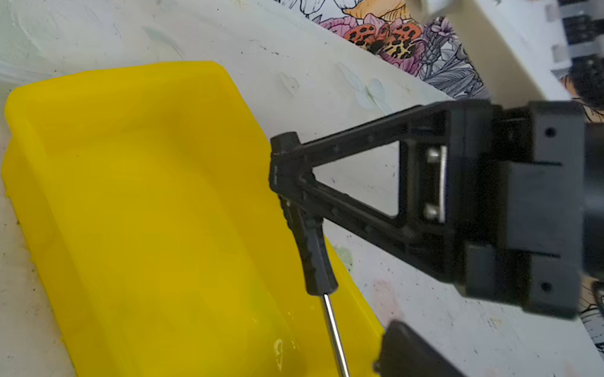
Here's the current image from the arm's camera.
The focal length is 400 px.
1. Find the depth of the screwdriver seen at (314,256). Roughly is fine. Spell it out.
twenty centimetres
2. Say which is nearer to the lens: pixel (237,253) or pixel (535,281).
pixel (535,281)
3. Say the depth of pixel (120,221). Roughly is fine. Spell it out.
twenty-eight centimetres
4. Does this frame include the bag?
no
